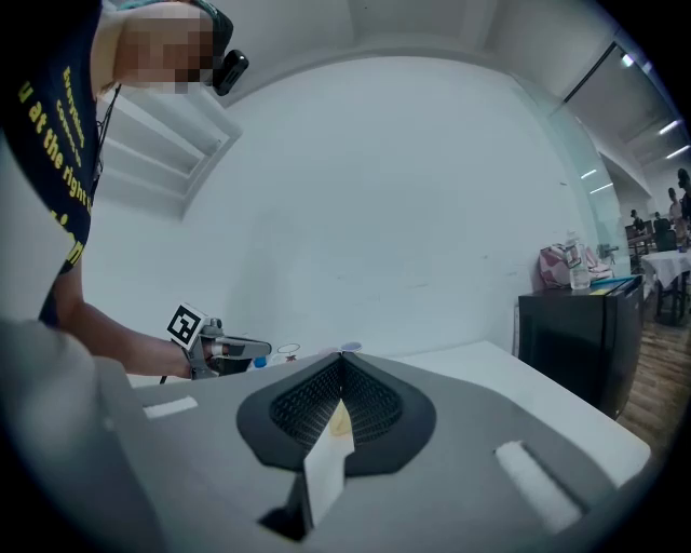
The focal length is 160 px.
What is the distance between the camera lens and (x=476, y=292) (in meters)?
0.495

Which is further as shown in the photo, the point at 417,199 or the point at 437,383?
the point at 417,199

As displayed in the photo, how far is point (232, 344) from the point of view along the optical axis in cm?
23.2

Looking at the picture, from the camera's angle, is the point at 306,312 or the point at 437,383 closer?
the point at 437,383

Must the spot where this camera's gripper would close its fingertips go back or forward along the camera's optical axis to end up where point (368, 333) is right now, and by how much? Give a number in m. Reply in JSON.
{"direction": "forward", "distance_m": 0.453}

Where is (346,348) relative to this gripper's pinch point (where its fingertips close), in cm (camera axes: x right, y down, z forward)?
(0.9, 19.9, 41.7)

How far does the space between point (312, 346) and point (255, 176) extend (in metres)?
0.806

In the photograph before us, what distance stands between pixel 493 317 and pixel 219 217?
1.298 metres

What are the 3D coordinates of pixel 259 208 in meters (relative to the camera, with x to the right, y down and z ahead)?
(-0.377, -0.287, 0.639)

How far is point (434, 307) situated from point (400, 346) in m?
0.185

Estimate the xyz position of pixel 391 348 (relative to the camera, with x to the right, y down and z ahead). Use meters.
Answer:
(0.165, 0.267, 0.545)

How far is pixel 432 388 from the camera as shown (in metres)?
0.061

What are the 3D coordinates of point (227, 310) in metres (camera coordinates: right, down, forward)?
(-0.561, 0.172, 0.663)

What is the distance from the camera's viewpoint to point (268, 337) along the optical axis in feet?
2.045

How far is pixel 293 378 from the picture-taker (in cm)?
7.1

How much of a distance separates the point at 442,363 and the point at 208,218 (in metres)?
1.216

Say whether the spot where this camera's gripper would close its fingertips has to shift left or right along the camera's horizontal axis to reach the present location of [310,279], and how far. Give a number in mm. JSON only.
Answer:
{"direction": "left", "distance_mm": 124}

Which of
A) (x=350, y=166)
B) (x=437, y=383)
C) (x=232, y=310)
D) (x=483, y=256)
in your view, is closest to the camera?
(x=437, y=383)

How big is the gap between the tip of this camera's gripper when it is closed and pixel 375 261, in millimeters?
477

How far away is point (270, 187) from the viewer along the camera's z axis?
63.2 centimetres

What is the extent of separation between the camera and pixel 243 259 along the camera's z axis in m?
0.648

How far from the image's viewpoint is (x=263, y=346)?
0.865ft

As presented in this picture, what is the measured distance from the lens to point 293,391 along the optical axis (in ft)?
0.208

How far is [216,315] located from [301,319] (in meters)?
0.486

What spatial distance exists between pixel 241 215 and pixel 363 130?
66.9cm

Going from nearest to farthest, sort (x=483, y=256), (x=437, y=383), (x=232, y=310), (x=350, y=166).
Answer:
(x=437, y=383) → (x=483, y=256) → (x=350, y=166) → (x=232, y=310)

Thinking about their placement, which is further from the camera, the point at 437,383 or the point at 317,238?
the point at 317,238
